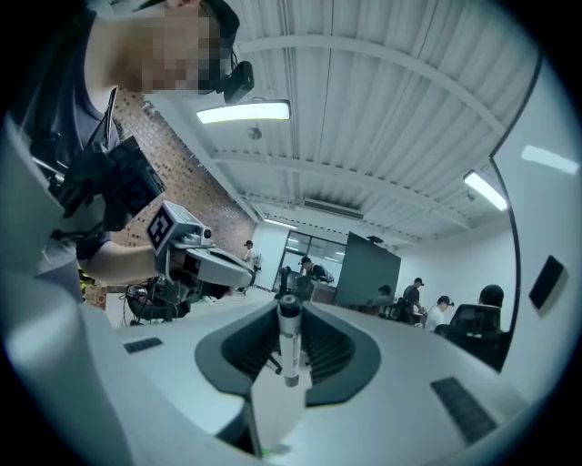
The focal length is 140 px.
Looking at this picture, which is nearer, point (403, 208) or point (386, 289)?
point (386, 289)

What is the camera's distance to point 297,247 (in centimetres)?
454.5

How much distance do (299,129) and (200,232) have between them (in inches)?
81.14

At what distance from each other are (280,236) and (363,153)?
11.595ft

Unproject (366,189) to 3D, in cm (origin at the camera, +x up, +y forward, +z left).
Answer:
(79.2, 247.0, -151.0)

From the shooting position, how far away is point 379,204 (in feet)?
9.077

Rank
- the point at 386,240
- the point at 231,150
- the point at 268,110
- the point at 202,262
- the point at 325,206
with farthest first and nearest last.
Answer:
1. the point at 386,240
2. the point at 325,206
3. the point at 231,150
4. the point at 268,110
5. the point at 202,262

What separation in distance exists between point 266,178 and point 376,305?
320.6cm

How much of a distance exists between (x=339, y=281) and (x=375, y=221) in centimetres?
317.3

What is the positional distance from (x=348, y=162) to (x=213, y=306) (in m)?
3.459

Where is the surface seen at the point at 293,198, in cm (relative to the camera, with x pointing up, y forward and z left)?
(85.4, 375.0, -6.2)

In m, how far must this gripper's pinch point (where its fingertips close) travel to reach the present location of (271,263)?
4.655

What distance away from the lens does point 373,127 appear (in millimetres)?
1304

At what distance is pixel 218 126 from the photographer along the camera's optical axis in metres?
1.828

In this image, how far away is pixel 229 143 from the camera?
7.291 ft

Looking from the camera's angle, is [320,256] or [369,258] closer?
[369,258]

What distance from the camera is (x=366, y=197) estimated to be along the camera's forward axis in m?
2.682

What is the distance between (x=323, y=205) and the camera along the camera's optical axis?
307.9 cm

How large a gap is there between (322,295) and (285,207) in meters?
2.599

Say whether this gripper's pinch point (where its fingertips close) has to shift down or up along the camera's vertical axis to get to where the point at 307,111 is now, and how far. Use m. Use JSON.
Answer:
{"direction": "up", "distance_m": 1.514}

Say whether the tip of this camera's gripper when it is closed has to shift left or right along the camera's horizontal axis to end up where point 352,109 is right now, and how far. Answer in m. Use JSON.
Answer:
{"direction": "right", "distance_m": 0.708}

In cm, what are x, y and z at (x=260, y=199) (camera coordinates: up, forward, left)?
(87.4, 391.5, 89.4)

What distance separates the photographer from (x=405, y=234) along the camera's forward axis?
11.838 ft

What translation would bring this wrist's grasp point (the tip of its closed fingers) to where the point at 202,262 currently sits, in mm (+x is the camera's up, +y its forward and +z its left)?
(9, 54, 110)

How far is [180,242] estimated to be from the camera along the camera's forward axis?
16.8 centimetres

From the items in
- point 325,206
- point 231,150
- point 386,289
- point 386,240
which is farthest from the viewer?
point 386,240

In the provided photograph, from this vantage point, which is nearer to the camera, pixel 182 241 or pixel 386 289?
pixel 182 241
